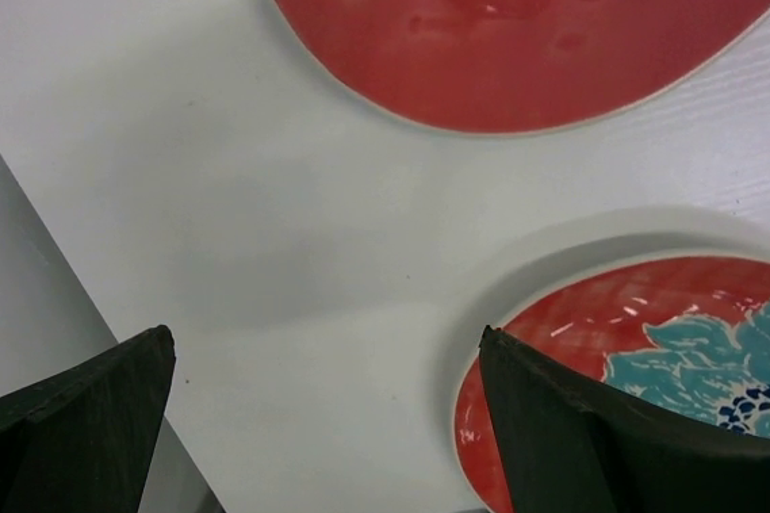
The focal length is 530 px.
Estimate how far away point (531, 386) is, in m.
0.11
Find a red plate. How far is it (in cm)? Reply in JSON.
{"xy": [510, 39], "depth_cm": 21.0}
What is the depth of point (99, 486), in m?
0.10
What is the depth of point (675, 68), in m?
0.20
